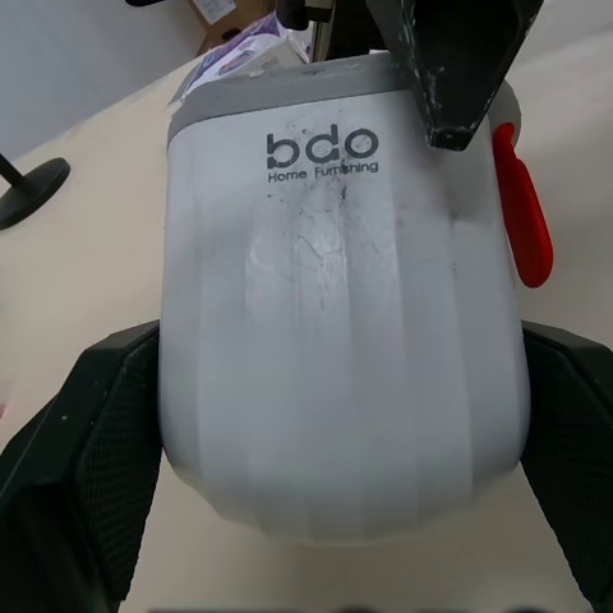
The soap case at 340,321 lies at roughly 7.4 centimetres from the camera.
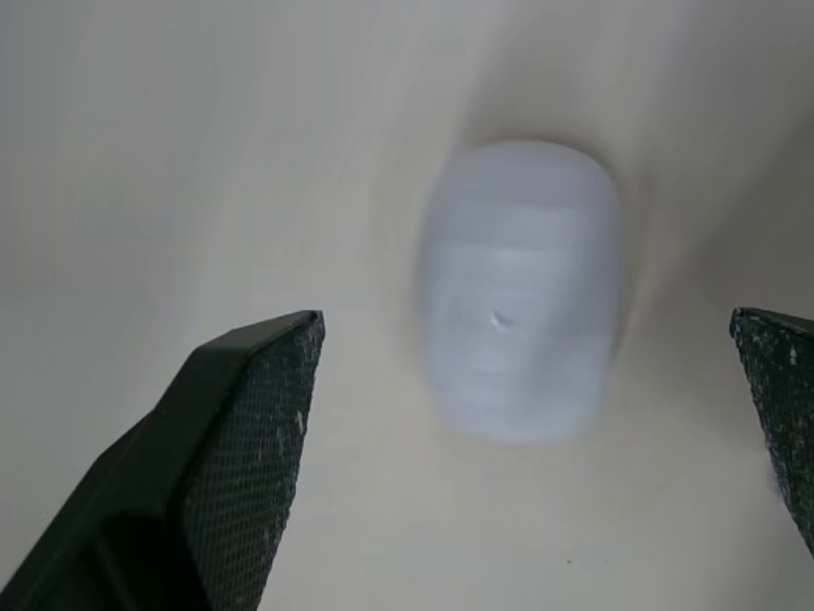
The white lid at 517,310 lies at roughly 11.8 centimetres from the camera.
